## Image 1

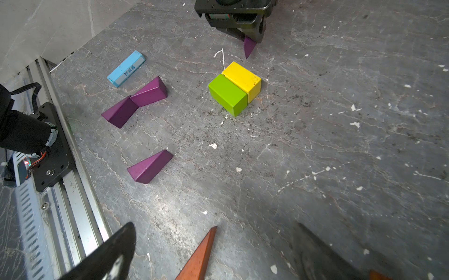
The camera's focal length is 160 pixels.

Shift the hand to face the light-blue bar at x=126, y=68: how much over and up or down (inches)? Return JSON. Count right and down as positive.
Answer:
{"right_in": -7.7, "down_in": -2.6}
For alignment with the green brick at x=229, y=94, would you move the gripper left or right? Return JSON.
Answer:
{"value": "right"}
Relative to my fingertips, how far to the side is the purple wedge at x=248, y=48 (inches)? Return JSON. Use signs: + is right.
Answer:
{"right_in": 2.0}
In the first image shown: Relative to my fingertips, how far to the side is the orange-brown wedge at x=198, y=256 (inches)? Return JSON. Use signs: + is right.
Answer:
{"right_in": -0.8}
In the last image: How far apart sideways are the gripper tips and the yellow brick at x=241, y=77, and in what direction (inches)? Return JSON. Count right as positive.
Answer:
{"right_in": 1.4}
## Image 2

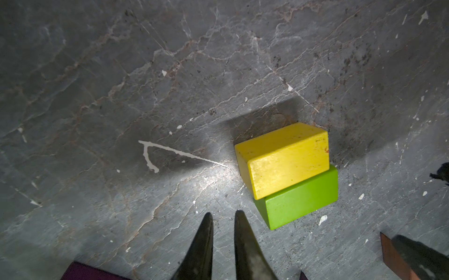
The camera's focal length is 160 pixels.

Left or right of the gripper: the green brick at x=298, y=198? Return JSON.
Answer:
{"value": "right"}
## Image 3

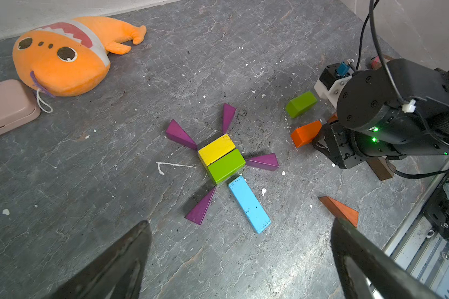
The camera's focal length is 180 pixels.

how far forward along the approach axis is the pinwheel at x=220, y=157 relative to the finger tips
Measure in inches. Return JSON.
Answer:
{"value_in": 7.7}
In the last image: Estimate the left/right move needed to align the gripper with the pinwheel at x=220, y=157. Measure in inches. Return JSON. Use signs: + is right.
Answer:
{"right_in": -1.3}
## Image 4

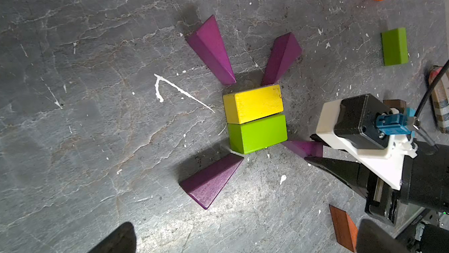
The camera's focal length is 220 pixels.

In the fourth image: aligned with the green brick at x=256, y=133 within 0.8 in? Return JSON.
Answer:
{"value": false}
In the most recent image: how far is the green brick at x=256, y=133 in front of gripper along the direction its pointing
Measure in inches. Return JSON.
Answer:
{"value_in": 5.3}
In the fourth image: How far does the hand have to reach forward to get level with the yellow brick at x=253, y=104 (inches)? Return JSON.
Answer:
{"value_in": 5.8}
